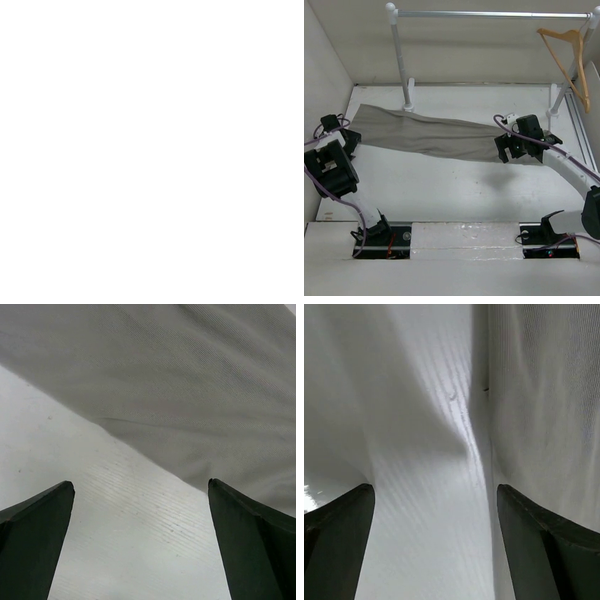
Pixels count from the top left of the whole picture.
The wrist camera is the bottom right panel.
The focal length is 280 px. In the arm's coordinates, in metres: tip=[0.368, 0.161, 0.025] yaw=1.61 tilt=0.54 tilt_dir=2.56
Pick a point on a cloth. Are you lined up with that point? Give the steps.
Cloth: pixel (571, 391)
Going straight down, the gripper lands at: (428, 478)
Gap right in the picture ≈ 0.087 m
Gap up in the picture ≈ 0.044 m
Picture right, in the arm's axes = (cos(yaw), sin(yaw)) = (cos(1.61), sin(1.61)) = (-0.039, 0.999)
Picture up, in the arm's axes = (-sin(yaw), cos(yaw)) = (-0.999, -0.039)
Move = gap right × picture right + gap up × picture up = 0.087 × (-0.039, 0.999) + 0.044 × (-0.999, -0.039) = (-0.047, 0.085) m
Target = tip + move = (0.368, 0.161) + (-0.047, 0.085) = (0.321, 0.246) m
Length of the move = √((-0.047)² + 0.085²) = 0.097 m
Lined up (within 0.02 m)? 0.097 ≥ 0.02, so no
